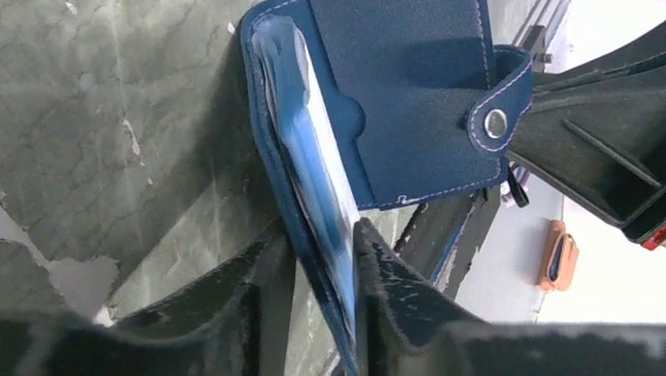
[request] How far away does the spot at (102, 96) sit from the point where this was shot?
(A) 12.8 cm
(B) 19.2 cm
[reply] A
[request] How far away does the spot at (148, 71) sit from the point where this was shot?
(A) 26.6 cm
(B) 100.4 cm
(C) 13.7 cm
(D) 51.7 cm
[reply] C
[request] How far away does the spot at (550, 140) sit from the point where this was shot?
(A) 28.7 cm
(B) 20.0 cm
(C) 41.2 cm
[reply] B
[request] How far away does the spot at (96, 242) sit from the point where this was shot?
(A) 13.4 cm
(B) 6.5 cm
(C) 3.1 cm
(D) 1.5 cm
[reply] A
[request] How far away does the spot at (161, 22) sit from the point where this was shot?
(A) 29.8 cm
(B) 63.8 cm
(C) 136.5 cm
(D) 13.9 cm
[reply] D
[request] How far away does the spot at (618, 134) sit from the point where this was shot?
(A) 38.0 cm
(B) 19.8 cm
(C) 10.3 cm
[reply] B
